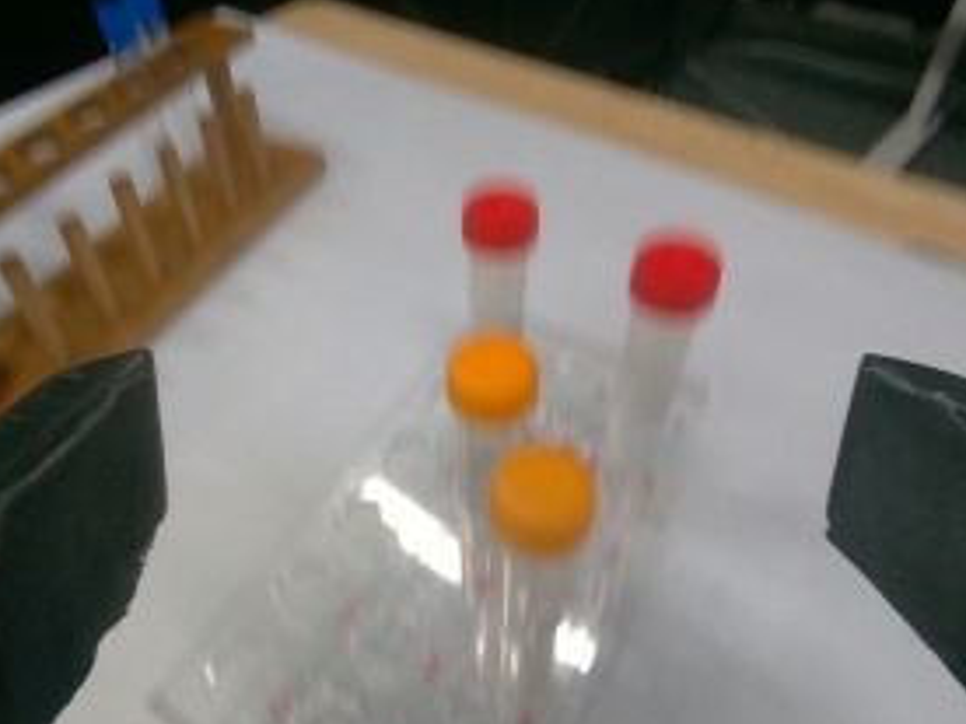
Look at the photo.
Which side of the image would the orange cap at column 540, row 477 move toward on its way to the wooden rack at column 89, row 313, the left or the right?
Left.

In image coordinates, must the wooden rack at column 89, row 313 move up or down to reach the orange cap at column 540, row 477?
Down.

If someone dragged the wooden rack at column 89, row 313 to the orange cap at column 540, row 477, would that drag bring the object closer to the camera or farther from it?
Closer.

